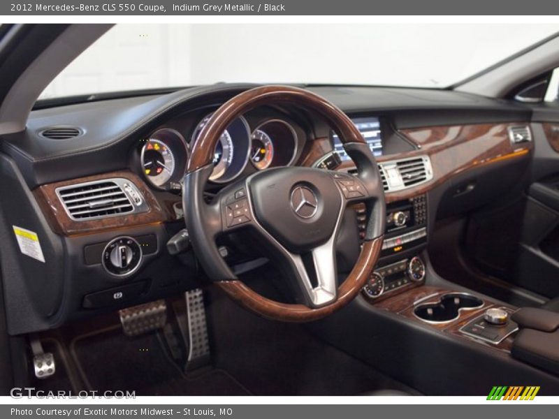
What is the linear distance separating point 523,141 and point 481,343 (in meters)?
1.15

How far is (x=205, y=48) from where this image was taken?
466 cm

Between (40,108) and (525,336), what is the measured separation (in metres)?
1.40

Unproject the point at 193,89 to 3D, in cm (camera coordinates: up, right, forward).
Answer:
(29, -21, 133)

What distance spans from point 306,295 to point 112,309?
1.69ft

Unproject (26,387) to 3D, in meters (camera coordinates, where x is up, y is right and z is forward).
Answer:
(-0.50, -0.70, 1.54)

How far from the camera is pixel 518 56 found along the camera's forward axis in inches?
93.2

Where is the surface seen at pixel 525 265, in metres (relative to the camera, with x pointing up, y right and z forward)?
(-0.23, 1.03, 2.32)

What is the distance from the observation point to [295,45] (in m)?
4.10

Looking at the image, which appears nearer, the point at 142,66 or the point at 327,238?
the point at 327,238

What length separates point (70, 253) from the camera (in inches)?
47.8

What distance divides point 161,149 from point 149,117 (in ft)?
0.42

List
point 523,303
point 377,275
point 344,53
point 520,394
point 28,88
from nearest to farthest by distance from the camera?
point 28,88 < point 520,394 < point 377,275 < point 523,303 < point 344,53

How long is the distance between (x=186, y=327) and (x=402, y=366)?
770mm

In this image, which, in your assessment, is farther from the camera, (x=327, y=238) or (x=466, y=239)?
(x=466, y=239)

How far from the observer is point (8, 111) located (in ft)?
3.91

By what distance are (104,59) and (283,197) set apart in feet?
10.7

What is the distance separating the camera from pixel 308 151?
1.61 meters

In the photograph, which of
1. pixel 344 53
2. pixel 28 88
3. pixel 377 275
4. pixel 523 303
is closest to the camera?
pixel 28 88

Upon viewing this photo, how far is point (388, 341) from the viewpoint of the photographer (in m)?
1.66

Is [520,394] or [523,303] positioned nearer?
[520,394]

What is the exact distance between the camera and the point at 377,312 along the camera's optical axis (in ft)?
5.52

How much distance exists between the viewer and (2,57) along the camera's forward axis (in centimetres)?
104
